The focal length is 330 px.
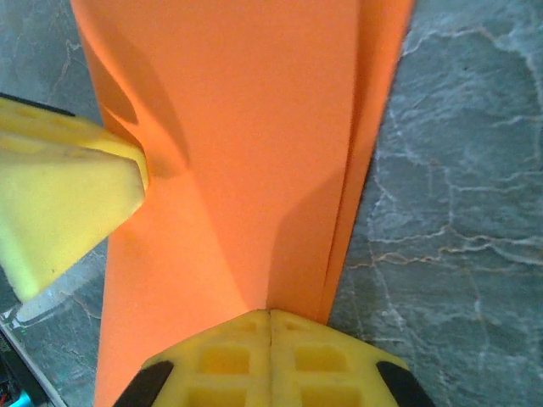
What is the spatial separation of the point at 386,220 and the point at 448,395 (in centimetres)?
3.8

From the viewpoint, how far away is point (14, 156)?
2.79 inches

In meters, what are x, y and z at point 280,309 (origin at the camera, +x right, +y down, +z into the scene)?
(0.001, 0.029, 0.088)

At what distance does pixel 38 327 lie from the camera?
24.8cm

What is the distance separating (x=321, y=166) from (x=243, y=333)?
42mm

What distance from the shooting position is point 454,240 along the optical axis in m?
0.06

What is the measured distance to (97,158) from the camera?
85 millimetres

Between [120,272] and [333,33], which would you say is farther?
[120,272]

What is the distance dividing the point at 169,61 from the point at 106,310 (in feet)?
0.40

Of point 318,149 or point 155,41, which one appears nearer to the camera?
point 318,149

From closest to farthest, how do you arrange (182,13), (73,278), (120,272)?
(182,13) → (120,272) → (73,278)

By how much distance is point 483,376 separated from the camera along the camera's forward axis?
0.06 meters

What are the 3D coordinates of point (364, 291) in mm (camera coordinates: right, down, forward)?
(20, 20, 73)

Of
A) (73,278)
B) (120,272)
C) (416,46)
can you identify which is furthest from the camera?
(73,278)

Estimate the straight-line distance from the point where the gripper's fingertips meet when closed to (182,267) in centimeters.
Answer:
3.8

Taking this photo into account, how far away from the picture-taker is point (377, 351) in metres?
0.07

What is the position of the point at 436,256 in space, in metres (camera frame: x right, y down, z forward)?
(0.031, 0.011, 0.062)

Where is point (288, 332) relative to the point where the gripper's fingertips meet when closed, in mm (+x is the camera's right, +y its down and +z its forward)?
(3, -5, -18)

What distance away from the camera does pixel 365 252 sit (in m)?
0.07

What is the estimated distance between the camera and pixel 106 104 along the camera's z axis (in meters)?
0.12

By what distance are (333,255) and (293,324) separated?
0.02 meters

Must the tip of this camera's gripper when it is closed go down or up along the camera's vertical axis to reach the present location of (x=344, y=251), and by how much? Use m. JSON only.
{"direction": "up", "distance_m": 0.024}

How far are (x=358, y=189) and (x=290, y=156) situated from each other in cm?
1.7

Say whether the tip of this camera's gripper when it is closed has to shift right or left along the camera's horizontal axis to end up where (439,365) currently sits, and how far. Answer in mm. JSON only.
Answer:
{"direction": "right", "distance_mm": 33}

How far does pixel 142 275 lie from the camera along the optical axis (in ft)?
0.42
